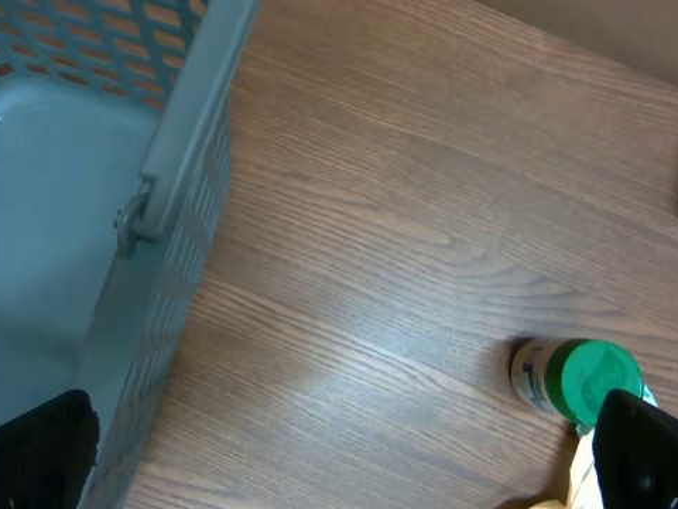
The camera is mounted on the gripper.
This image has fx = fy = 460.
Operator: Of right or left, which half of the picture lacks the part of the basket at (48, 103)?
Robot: right
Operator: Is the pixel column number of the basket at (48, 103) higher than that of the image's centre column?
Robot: no
